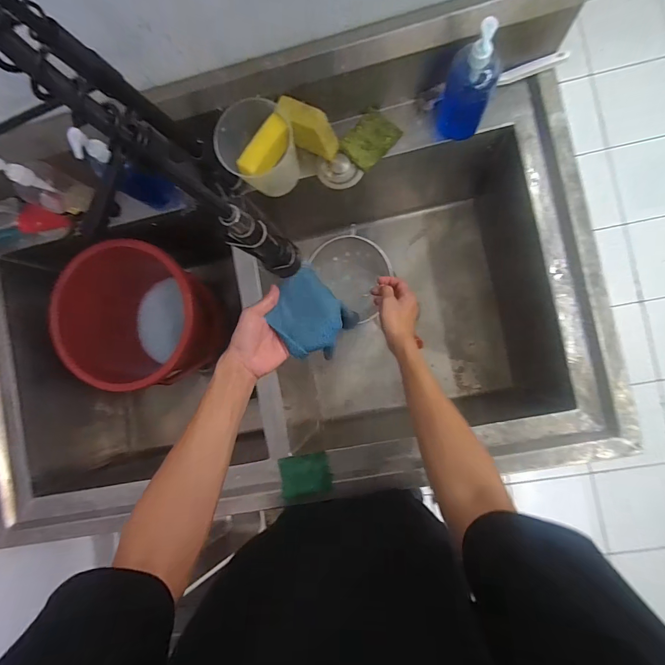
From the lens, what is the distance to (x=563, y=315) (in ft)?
1.93

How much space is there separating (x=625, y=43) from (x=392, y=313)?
1.81m

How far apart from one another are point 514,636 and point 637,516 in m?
1.38

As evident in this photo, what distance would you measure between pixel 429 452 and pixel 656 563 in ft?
5.16

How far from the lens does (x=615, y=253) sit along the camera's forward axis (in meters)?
1.42

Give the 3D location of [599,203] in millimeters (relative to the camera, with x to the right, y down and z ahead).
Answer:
(1100, -528, 1484)

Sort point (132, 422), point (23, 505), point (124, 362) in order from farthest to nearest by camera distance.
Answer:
point (132, 422) → point (124, 362) → point (23, 505)

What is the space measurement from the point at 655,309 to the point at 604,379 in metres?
1.34

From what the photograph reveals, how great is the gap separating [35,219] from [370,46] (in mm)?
670

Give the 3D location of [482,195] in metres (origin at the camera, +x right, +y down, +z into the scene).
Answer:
(0.349, -0.318, 0.846)

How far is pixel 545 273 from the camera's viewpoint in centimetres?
61.0

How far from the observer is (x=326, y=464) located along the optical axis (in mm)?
651

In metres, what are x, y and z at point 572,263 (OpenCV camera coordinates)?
(0.394, -0.112, 0.592)

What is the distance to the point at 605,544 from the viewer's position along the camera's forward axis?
1.34 meters

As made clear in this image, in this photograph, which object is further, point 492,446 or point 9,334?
point 9,334

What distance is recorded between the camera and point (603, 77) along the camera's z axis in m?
1.51

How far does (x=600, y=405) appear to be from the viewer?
585mm

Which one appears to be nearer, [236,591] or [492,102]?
[236,591]

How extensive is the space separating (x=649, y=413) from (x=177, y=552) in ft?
5.49

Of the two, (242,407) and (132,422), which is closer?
(242,407)

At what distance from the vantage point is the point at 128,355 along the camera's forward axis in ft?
2.98

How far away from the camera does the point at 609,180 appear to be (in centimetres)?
143.6

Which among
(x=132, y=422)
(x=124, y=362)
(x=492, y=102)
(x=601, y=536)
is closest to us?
(x=492, y=102)
